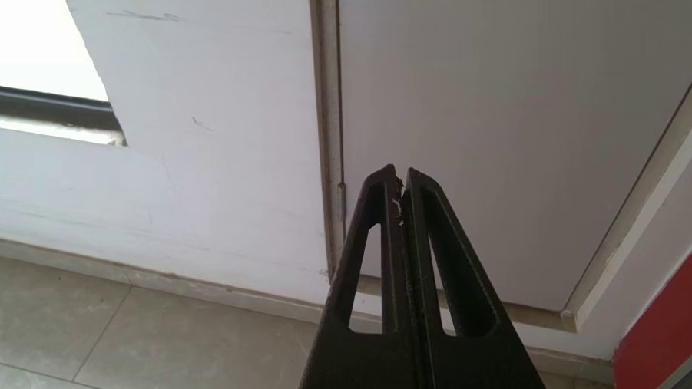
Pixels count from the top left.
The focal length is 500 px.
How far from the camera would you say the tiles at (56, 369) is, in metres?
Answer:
About 1.190 metres.
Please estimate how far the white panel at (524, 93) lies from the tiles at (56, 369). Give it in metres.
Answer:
About 1.196 metres.
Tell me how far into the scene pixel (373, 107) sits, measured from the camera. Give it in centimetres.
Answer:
About 81.0 centimetres.
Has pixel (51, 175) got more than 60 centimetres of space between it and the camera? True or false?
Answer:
True.
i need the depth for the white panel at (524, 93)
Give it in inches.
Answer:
About 28.6 inches.
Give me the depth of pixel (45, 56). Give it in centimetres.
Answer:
About 95.3 centimetres.
